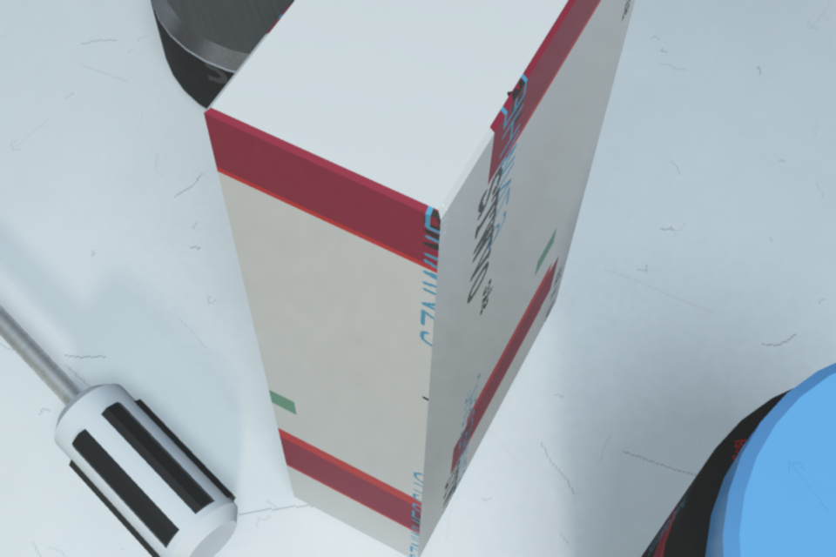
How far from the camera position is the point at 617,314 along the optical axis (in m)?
0.326

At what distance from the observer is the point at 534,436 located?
12.10 inches

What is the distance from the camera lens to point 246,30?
0.331m

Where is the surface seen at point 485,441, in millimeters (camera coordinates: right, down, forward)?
(18, 44, 306)

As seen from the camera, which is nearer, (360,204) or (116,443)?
(360,204)

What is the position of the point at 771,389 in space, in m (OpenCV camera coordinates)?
(0.099, 0.031, 0.316)

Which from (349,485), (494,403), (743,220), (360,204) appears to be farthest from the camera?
(743,220)

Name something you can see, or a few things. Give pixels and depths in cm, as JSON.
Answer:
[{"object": "screwdriver", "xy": [133, 461], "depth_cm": 27.8}]

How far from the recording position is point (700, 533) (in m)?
0.187

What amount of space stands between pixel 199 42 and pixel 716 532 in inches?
8.56

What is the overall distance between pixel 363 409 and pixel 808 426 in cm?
8.3

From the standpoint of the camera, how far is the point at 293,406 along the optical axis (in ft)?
0.779

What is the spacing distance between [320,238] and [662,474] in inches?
6.55

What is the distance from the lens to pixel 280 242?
17.7 centimetres

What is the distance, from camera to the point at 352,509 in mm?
280

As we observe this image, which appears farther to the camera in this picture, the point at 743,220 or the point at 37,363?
the point at 743,220

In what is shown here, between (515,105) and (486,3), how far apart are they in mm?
17

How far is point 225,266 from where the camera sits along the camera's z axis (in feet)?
1.088
